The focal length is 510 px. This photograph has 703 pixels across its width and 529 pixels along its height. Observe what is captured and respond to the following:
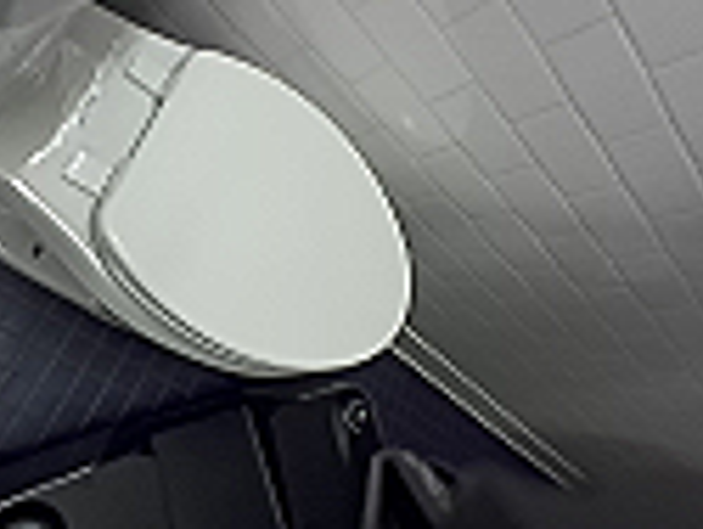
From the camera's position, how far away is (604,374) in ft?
3.71

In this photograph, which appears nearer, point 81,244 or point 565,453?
point 81,244

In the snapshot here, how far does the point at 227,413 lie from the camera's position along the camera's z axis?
2.621ft

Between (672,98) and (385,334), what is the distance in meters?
0.42

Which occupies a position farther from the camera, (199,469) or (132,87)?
(199,469)

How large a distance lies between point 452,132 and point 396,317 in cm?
26.7

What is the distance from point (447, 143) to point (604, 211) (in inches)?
9.37

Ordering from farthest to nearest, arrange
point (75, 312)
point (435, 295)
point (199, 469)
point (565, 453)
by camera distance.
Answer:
point (565, 453), point (435, 295), point (75, 312), point (199, 469)

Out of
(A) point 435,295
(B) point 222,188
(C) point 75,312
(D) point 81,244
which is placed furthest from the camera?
(A) point 435,295

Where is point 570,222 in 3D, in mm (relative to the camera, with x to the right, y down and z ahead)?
(323, -62, 773)

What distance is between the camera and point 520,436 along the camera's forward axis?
163.0cm

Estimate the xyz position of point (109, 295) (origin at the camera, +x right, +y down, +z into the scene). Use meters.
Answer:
(-0.238, 0.030, 0.478)

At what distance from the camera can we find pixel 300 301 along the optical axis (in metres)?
0.61

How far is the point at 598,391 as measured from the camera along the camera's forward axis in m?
1.21

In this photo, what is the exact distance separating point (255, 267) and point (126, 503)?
0.36 meters

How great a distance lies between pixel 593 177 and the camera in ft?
2.26

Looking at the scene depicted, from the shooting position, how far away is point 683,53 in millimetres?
520

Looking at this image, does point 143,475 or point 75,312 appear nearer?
point 143,475

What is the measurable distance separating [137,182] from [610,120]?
0.53m

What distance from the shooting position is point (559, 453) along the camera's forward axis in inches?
66.39

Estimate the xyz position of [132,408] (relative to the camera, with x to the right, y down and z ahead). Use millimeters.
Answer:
(-412, 270, 912)

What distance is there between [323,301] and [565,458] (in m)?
1.44

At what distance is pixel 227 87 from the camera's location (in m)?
0.59
